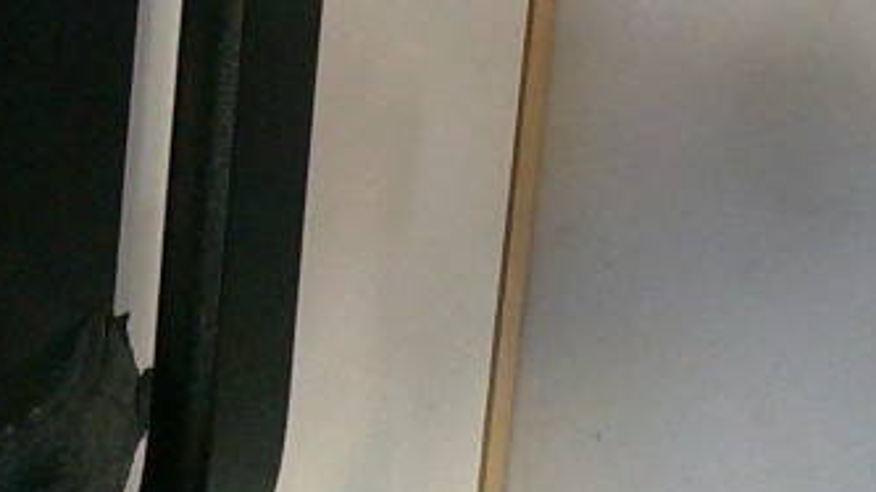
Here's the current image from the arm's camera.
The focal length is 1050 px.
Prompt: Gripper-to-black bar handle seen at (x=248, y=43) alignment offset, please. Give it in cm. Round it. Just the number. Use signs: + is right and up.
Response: [-3, 3]

